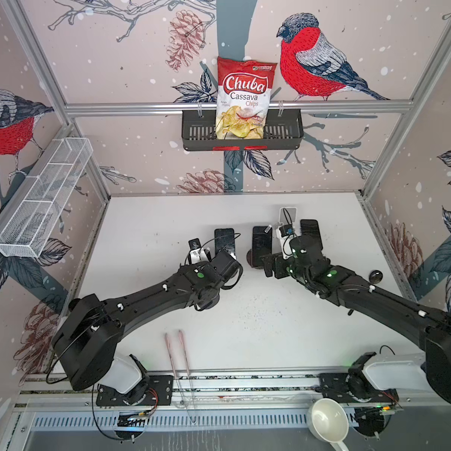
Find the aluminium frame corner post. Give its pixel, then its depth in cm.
(94, 165), 114.4 cm
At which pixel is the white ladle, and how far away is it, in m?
(327, 418), 0.697 m
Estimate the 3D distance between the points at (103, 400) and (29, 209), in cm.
55.4
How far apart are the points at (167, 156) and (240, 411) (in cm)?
91.4
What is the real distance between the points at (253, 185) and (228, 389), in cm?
80.3
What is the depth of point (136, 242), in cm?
108.1
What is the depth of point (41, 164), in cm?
82.4
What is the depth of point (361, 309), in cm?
55.8
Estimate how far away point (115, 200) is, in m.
1.23
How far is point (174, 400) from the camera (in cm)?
73.1
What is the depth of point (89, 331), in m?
0.48
